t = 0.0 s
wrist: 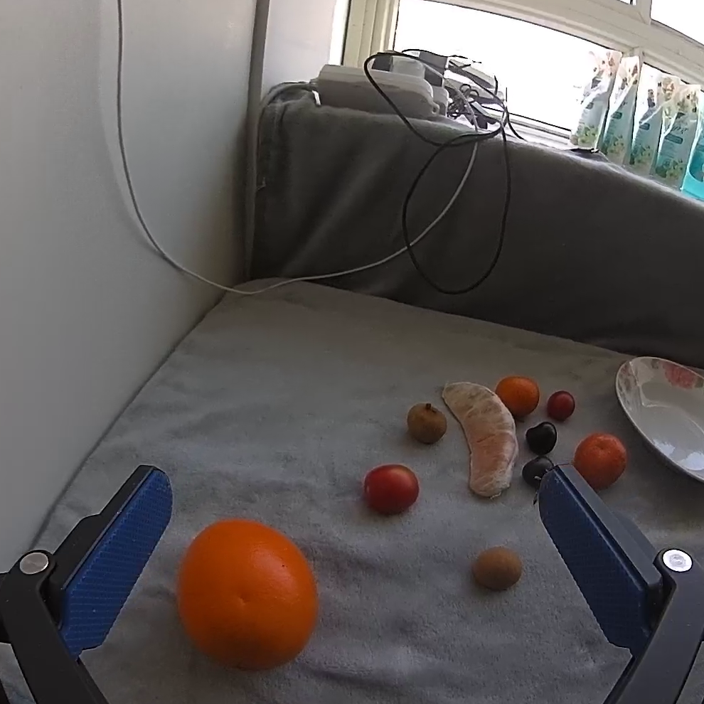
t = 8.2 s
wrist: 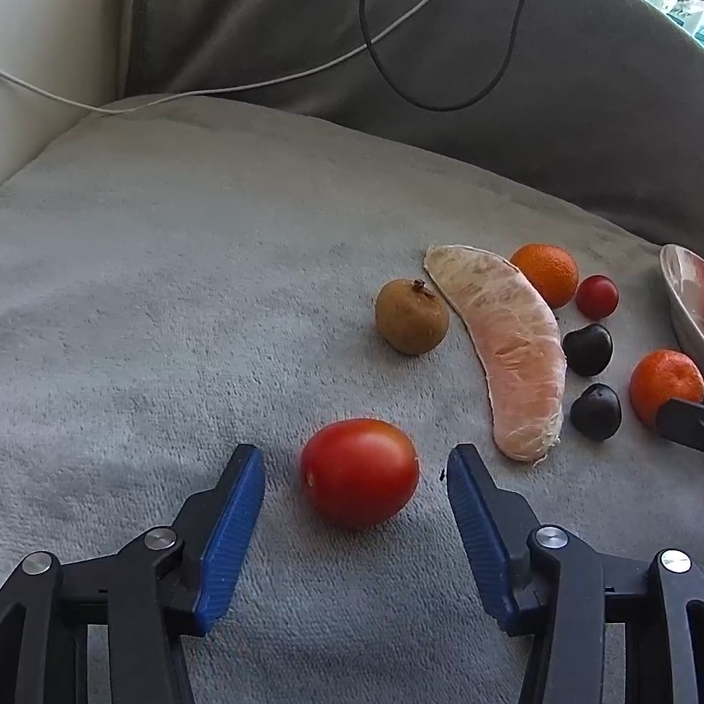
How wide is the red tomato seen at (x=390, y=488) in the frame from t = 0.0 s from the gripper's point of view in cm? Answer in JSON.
{"answer_cm": 3.5}
